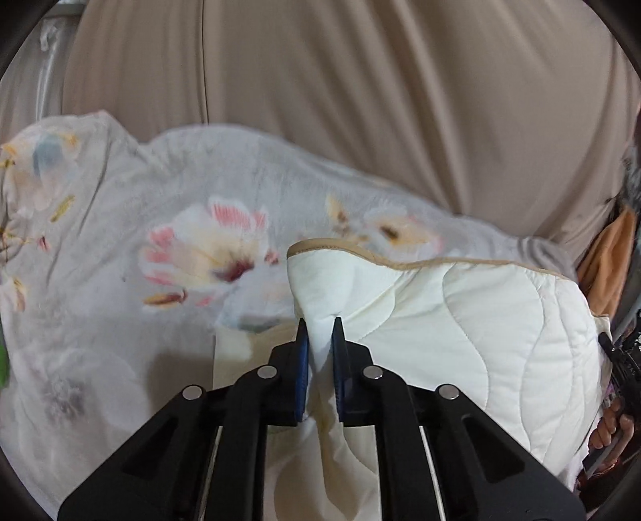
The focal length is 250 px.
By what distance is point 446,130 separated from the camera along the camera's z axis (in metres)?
0.392

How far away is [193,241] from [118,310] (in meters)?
0.138

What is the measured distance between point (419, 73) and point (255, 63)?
286 mm

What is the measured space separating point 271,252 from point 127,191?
270mm

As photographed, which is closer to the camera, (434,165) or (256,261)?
(256,261)

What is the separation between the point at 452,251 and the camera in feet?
1.425

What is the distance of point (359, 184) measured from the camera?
1.631 ft

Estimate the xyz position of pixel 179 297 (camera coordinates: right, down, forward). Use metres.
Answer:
(-0.160, 0.043, 0.247)

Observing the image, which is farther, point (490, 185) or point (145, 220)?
point (490, 185)

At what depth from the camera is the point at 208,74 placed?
328mm

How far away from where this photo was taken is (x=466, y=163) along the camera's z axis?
44.6 centimetres

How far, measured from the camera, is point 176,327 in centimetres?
22.1

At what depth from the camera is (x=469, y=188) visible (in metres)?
0.500

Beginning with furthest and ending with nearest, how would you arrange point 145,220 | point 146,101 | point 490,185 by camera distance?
point 490,185 → point 146,101 → point 145,220

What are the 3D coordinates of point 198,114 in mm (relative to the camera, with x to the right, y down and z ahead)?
(-246, -294, 389)

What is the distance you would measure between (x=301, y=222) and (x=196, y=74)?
361 millimetres

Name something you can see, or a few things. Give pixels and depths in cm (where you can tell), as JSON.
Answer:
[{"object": "orange cloth", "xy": [609, 273]}, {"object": "beige draped curtain", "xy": [361, 100], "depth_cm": 36.9}]

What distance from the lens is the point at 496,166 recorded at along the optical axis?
0.438 meters
